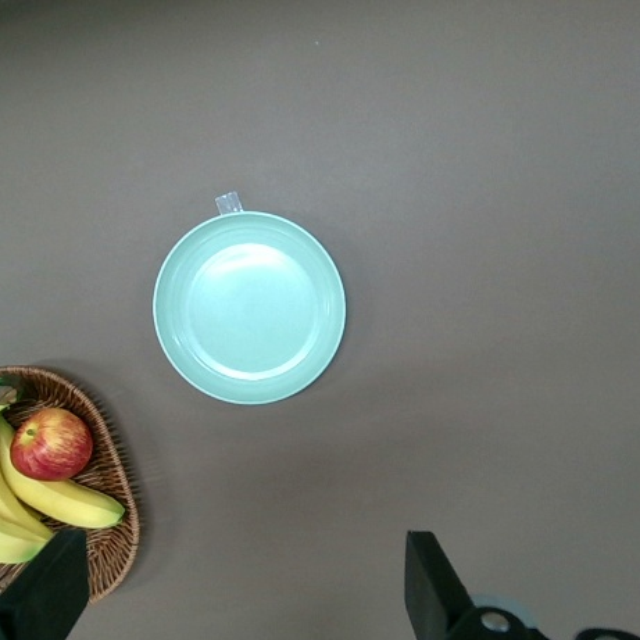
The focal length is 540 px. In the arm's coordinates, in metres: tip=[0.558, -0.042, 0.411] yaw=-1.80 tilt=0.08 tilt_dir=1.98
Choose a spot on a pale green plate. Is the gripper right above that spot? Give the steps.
Pale green plate: at (250, 310)
Where the gripper would land: (297, 344)
Offset right in the image ≈ -0.050 m
Offset up in the image ≈ 0.038 m
Image right, in the arm's axes = (cos(yaw), sin(yaw)) = (cos(-1.80), sin(-1.80)) = (-0.227, -0.974)
Image up, in the arm's axes = (-sin(yaw), cos(yaw)) = (0.974, -0.227)
Move = offset right × image right + offset up × image up = -0.050 × (-0.227, -0.974) + 0.038 × (0.974, -0.227) = (0.048, 0.040) m
Goal = tip + move = (0.558, -0.042) + (0.048, 0.040) = (0.606, -0.002) m
Length of the move = √(0.048² + 0.040²) = 0.062 m
Lined up (within 0.02 m)? 0.062 ≥ 0.02, so no
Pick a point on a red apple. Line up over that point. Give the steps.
Red apple: at (50, 442)
Where the gripper would land: (297, 344)
Offset right in the image ≈ -0.244 m
Offset up in the image ≈ -0.085 m
Image right, in the arm's axes = (cos(yaw), sin(yaw)) = (cos(-1.80), sin(-1.80)) = (-0.227, -0.974)
Image up, in the arm's axes = (-sin(yaw), cos(yaw)) = (0.974, -0.227)
Move = offset right × image right + offset up × image up = -0.244 × (-0.227, -0.974) + (-0.085) × (0.974, -0.227) = (-0.027, 0.257) m
Goal = tip + move = (0.558, -0.042) + (-0.027, 0.257) = (0.531, 0.215) m
Length of the move = √((-0.027)² + 0.257²) = 0.258 m
Already lined up (within 0.02 m)? 0.258 ≥ 0.02, so no
